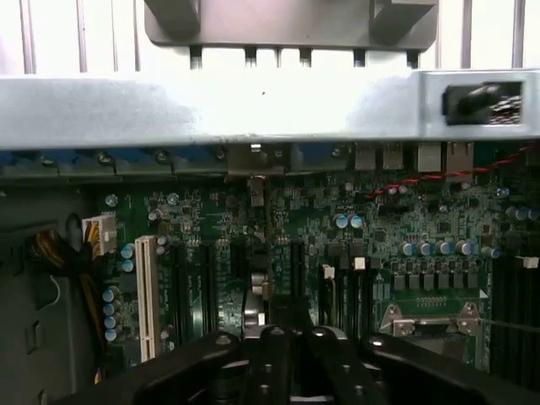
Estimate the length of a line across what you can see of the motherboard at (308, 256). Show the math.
Real size ≈ 27.8 cm
Endpoints: (105, 256), (504, 256)
Size in pixels = 504 − 105 = 399 px
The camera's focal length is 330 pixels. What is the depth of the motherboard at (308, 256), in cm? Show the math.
Depth = focal length × real size / size in pixels = 330 × 27.8 / 399 = 23.0 cm
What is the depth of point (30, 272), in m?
0.17
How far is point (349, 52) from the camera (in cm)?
24.2
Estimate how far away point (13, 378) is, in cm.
15.8
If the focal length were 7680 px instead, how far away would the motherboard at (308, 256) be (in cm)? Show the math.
Depth = focal length × real size / size in pixels = 7680 × 27.8 / 399 = 535.1 cm
